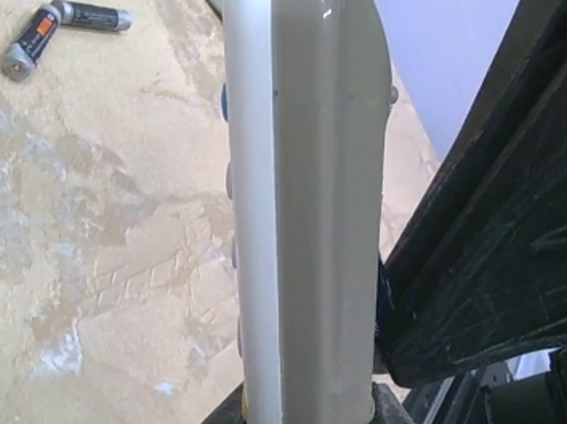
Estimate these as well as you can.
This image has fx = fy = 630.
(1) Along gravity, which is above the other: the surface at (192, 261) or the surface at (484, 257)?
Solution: the surface at (484, 257)
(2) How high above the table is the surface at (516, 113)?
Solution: 17.8 centimeters
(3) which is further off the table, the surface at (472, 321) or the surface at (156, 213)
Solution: the surface at (472, 321)
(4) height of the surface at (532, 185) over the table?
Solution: 17.8 centimeters
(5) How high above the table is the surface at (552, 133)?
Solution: 18.4 centimeters
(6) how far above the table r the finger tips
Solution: 11.0 centimeters
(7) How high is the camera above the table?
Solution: 19.4 centimeters
